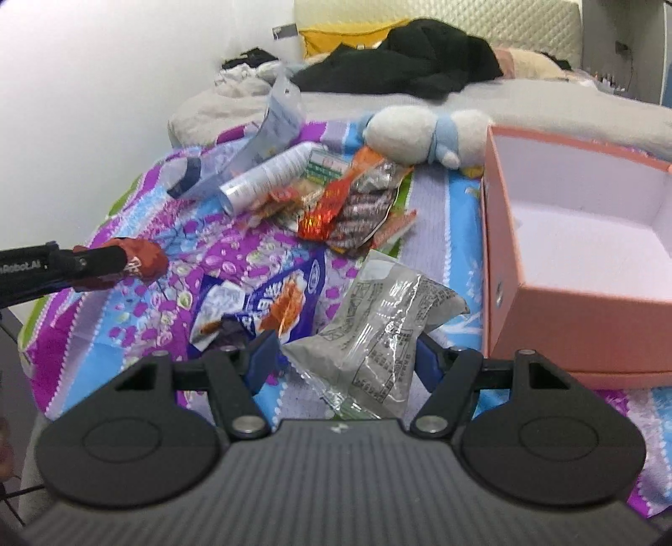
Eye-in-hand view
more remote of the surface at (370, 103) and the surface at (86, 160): The surface at (86, 160).
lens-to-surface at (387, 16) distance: 139 centimeters.
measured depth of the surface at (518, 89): 68 centimeters.
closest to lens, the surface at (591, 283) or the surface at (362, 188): The surface at (591, 283).
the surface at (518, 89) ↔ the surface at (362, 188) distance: 64 centimeters.
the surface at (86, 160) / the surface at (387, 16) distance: 171 centimeters.
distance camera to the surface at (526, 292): 16 centimeters.
